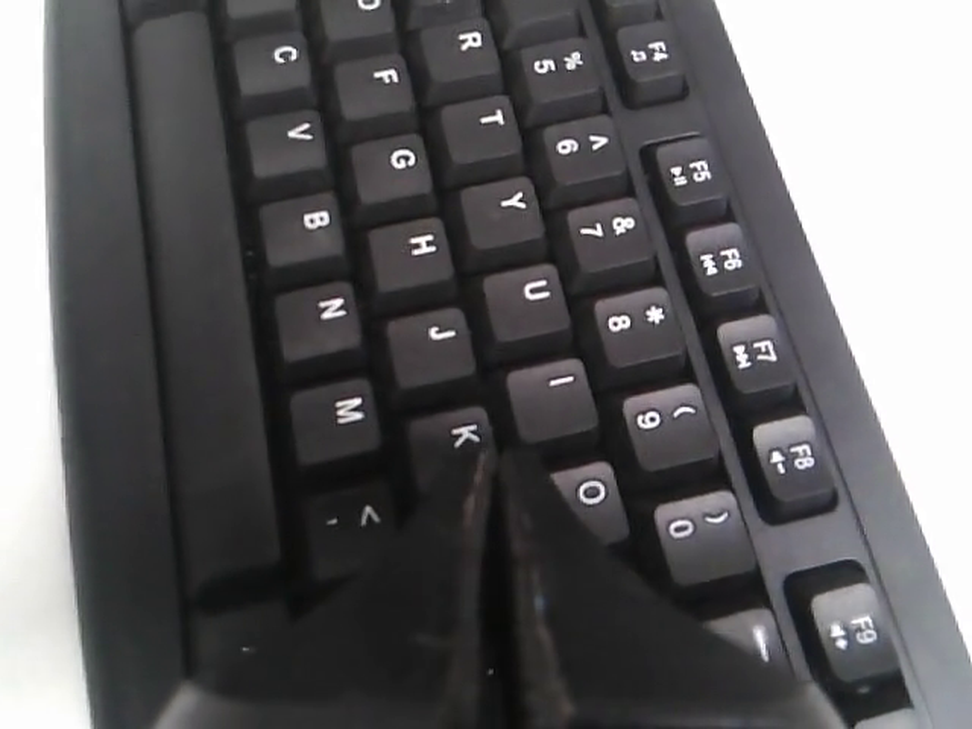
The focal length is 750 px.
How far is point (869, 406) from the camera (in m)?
0.14
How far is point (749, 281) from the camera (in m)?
0.14
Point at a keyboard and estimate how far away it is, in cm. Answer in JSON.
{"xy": [369, 239], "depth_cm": 14.0}
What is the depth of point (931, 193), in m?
0.17
